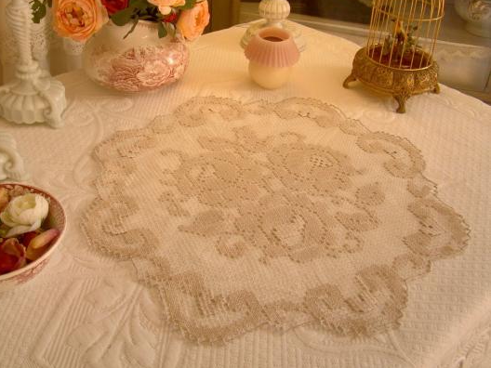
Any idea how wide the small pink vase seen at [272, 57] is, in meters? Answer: 0.080m
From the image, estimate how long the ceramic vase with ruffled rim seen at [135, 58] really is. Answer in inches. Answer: 5.2in
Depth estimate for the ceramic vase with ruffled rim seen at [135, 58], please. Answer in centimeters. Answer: 114.8cm
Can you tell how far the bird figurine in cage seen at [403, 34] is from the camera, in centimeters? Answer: 119.0cm
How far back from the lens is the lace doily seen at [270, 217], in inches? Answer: 39.2in
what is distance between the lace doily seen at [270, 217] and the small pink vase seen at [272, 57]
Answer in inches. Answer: 10.7in
